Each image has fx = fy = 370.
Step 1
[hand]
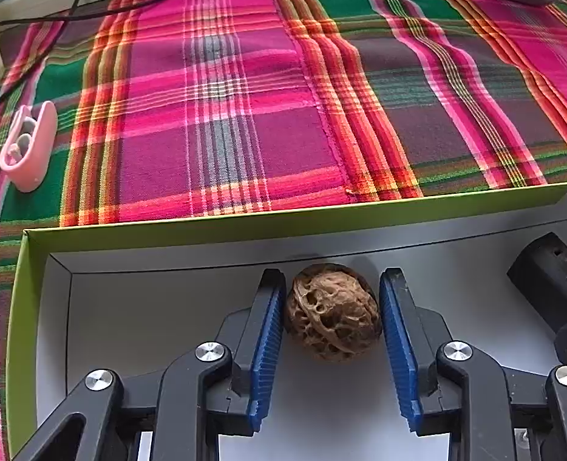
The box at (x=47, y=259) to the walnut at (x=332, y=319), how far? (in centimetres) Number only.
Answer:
10.0
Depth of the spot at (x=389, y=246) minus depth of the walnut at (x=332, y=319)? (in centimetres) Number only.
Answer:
3.0
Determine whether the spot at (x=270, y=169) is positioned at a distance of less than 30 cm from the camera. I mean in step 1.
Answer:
yes
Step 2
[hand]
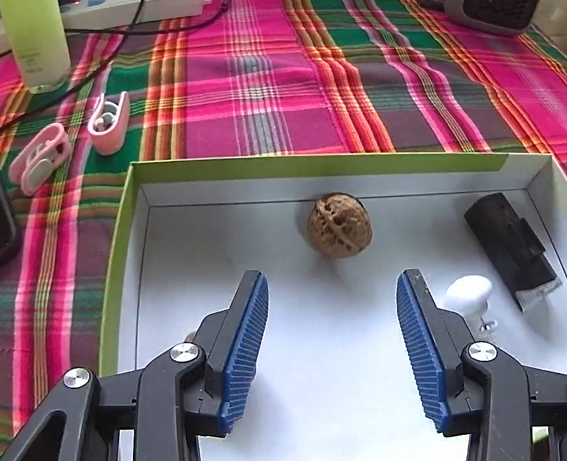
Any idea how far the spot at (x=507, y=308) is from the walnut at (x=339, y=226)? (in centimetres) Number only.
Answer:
10.2
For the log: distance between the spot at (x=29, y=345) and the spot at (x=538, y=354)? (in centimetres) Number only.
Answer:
26.0
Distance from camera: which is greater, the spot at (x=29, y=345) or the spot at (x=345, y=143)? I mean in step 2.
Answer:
spot at (x=345, y=143)
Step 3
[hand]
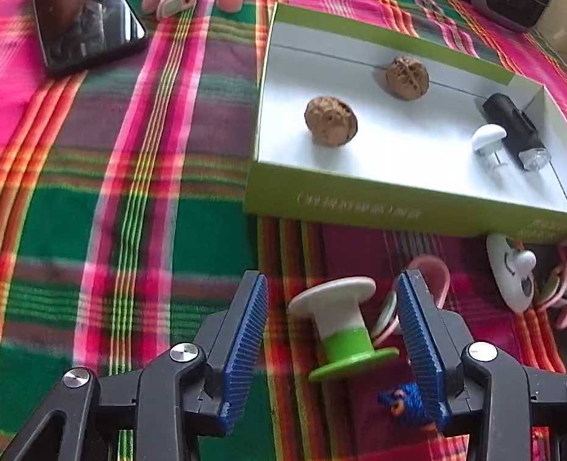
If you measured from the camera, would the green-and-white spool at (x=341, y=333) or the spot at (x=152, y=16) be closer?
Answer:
green-and-white spool at (x=341, y=333)
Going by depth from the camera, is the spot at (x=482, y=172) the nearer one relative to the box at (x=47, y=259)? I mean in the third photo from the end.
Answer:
no
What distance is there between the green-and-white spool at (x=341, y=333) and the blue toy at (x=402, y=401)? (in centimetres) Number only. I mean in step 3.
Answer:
3.7
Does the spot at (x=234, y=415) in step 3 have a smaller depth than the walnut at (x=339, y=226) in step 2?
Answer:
yes
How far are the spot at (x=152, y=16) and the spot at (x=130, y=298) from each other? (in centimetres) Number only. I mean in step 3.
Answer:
21.4
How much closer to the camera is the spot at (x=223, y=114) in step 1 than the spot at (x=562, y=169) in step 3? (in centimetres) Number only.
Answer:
6.0
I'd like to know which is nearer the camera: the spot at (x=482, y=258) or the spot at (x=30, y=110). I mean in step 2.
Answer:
spot at (x=482, y=258)
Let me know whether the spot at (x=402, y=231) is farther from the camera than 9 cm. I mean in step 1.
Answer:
yes
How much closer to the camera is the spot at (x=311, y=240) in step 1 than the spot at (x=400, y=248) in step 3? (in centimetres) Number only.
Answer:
5.4
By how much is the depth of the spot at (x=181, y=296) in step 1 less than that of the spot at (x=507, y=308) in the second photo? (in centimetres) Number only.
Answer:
3.8
